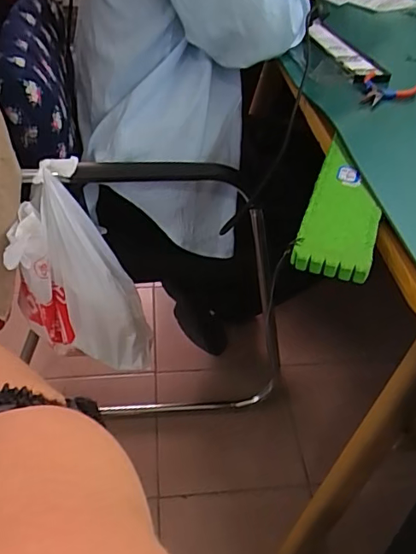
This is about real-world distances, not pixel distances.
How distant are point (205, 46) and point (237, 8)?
0.315 feet

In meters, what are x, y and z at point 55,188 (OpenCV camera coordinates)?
(-0.234, -0.136, 0.771)

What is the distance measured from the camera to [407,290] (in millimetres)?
390

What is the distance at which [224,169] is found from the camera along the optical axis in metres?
0.823

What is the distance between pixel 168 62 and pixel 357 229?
527mm

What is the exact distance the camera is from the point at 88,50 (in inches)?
34.93

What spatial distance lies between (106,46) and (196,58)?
156 millimetres

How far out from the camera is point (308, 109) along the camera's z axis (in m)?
0.669

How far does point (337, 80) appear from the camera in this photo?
71.3 cm

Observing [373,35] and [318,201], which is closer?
[318,201]

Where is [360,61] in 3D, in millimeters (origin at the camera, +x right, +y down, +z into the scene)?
(228, -322, 742)

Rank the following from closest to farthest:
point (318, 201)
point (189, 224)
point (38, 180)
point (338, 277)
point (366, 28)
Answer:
1. point (338, 277)
2. point (318, 201)
3. point (38, 180)
4. point (189, 224)
5. point (366, 28)

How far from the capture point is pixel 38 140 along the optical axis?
0.813 metres

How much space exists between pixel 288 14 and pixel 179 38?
17.7cm

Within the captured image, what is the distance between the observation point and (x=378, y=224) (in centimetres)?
42.8

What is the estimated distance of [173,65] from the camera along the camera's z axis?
80.2cm

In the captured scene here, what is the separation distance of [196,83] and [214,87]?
3.4cm

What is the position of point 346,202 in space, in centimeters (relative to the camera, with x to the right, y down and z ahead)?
(12.4, -6.7, 44.5)

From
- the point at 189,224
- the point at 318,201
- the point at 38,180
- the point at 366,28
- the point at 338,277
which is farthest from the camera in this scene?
the point at 366,28

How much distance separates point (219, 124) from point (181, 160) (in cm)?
9.2

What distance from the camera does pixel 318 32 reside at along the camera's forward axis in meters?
0.850

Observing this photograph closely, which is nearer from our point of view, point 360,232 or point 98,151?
point 360,232

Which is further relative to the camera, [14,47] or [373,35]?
[373,35]
